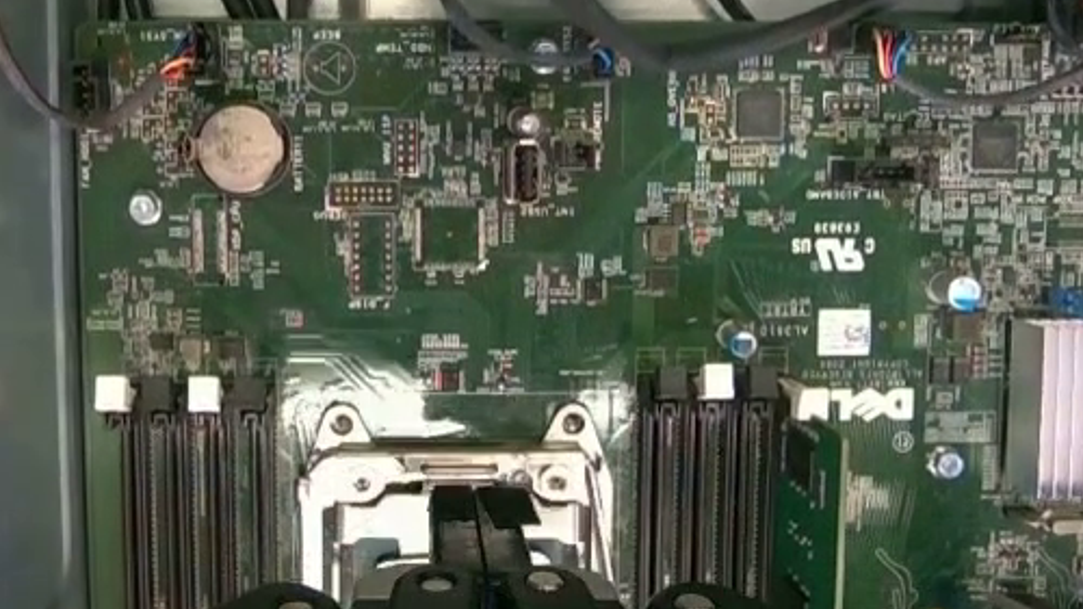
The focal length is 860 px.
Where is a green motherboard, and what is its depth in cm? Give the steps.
Position in the image: (772, 256)
Edge pixels: (83, 337), (1008, 344)
Apparent span = √((1008 − 83)² + (344 − 337)²) = 925 px
Actual span ≈ 22.9 cm
Depth = focal length × actual span / apparent span = 860 × 22.9 / 925 = 21.3 cm
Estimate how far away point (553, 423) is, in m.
0.210
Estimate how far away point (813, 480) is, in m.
0.189
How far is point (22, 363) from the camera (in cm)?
18.4
